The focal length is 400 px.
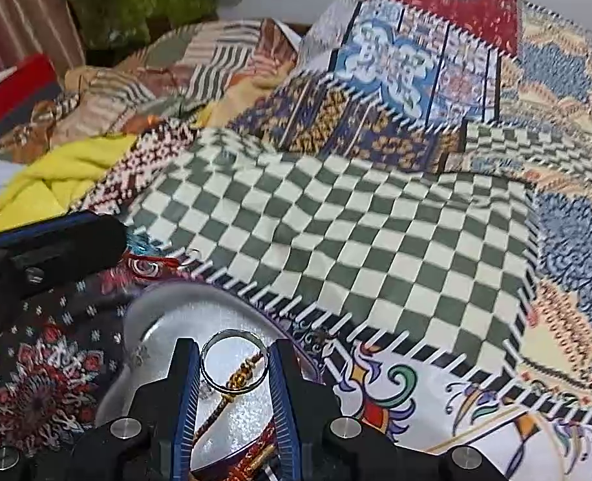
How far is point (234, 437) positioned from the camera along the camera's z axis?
0.143 metres

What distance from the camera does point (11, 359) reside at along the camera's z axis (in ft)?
0.693

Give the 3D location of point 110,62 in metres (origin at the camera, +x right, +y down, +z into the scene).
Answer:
(-0.747, -0.762, 1.425)

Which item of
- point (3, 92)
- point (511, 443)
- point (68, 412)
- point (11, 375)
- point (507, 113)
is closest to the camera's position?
point (511, 443)

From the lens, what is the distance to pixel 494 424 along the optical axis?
0.478 ft

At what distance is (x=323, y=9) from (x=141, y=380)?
1.522m

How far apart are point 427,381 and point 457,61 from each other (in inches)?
17.81

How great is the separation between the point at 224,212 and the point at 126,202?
8.5 centimetres

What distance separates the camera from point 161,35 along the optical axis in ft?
3.370

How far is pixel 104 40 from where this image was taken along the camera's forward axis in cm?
132.1

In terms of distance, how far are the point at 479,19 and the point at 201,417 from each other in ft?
2.020

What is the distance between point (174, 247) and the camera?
0.237 m

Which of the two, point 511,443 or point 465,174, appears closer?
point 511,443

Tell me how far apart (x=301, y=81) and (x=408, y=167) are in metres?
0.167

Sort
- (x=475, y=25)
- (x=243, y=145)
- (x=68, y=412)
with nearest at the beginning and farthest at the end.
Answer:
(x=68, y=412)
(x=243, y=145)
(x=475, y=25)

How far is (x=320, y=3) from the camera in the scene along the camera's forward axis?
1.335 meters

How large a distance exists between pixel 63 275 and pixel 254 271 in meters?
0.132

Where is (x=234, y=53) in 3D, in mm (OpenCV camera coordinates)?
(-129, -434, 851)

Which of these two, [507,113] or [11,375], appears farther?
[507,113]

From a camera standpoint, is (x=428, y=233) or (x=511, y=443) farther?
(x=428, y=233)

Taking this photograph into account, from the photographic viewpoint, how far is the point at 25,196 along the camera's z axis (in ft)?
1.139

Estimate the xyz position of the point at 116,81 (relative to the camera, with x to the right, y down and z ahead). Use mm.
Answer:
(-366, -343, 735)

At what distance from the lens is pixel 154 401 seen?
83mm
